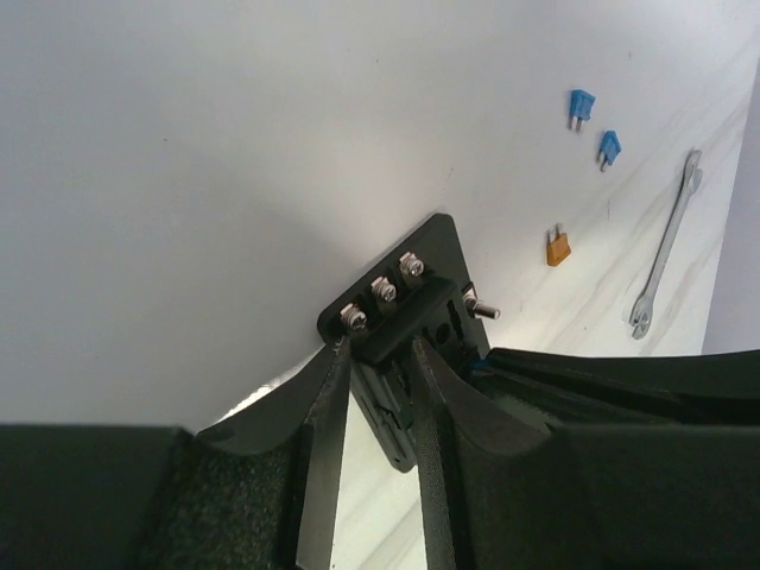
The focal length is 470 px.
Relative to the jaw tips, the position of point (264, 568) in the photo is lower.
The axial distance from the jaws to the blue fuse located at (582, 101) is 0.147 m.
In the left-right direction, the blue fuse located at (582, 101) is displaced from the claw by 0.112 m to the right.
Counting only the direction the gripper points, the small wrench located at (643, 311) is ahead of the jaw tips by 0.140 m.
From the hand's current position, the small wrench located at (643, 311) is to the right.
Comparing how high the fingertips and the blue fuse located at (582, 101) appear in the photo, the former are lower.
